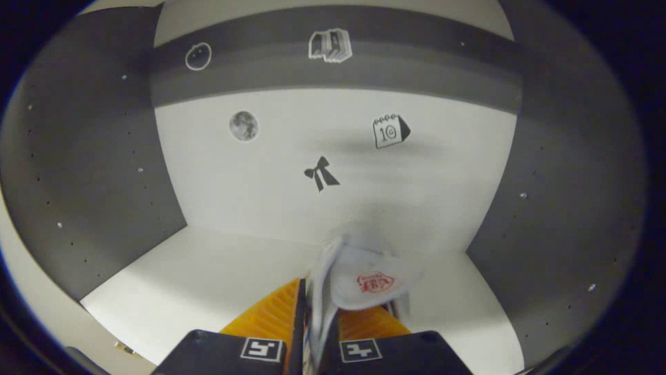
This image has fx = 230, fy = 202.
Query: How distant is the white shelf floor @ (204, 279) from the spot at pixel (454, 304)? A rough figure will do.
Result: Looks like 12 in.
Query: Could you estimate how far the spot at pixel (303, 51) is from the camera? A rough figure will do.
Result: 7 in.
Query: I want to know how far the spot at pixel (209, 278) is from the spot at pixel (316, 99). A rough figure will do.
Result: About 11 in.
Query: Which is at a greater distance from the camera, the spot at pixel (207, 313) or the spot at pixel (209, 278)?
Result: The spot at pixel (209, 278) is deeper.
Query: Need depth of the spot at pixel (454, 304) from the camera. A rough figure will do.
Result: Close to 7 in.
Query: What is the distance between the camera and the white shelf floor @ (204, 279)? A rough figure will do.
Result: 8 in, roughly.
